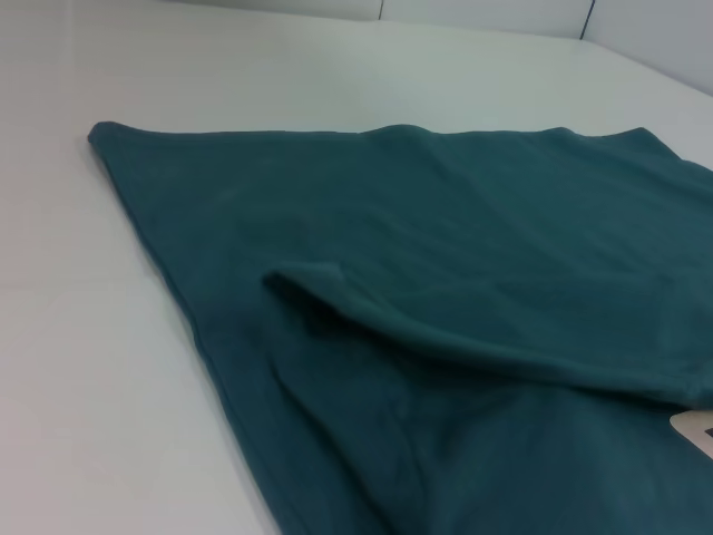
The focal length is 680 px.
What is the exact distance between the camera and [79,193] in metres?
0.39

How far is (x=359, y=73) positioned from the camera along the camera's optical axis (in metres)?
0.71

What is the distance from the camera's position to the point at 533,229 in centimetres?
45.6

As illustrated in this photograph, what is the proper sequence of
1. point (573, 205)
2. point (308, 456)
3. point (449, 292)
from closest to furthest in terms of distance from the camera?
point (308, 456) < point (449, 292) < point (573, 205)

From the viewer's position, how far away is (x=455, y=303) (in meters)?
0.36

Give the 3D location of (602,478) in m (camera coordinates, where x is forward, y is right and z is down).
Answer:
(0.268, 0.099, 0.081)

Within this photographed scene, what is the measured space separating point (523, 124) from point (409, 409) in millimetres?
457

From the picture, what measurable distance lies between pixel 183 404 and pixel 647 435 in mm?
197

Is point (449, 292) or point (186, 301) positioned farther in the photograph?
point (449, 292)

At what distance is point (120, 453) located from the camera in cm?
24.0

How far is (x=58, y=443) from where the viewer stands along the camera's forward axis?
0.24 m

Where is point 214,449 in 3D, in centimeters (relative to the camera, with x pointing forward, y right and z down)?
(24.8, -4.9, 6.5)

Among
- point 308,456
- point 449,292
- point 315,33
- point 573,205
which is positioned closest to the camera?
point 308,456

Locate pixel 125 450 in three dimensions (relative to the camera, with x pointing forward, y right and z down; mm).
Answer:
(241, -79, 63)

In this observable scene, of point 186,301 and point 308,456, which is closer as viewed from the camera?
point 308,456

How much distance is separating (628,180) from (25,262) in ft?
1.53

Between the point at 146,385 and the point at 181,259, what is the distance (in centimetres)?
9.4

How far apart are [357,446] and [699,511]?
135 millimetres

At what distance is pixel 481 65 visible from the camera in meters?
0.84

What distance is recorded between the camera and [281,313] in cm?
31.4

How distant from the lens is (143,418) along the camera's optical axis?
0.835 ft

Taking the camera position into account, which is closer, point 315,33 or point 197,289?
point 197,289

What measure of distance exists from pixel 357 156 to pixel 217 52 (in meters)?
0.25
